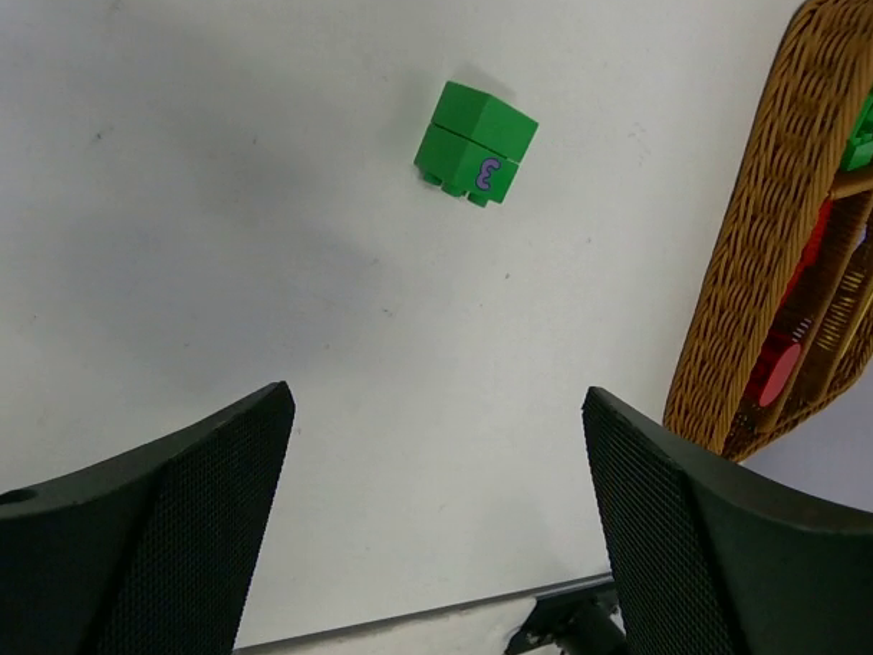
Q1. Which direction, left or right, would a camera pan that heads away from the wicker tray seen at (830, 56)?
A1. Left

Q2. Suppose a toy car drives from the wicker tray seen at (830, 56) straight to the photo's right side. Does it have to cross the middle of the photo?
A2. No

